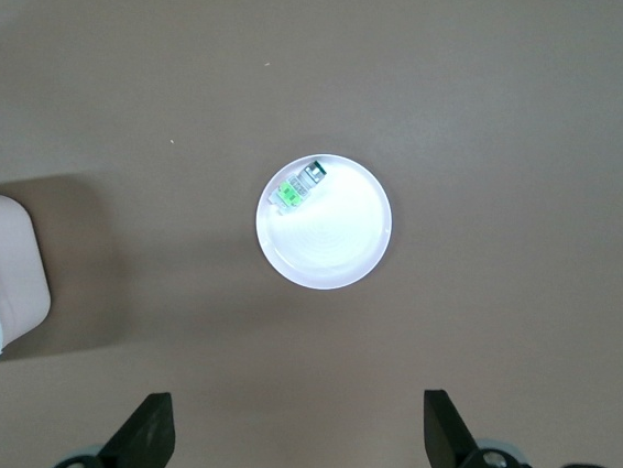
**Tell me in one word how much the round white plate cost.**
Unknown

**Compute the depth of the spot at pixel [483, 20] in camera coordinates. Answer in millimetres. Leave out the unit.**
552

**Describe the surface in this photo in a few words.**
Plain, smooth greyish-brown surface

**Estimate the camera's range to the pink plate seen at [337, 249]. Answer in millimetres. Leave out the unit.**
599

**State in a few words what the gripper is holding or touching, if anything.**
Nothing, it's empty

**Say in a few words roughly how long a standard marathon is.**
About 42 kilometres

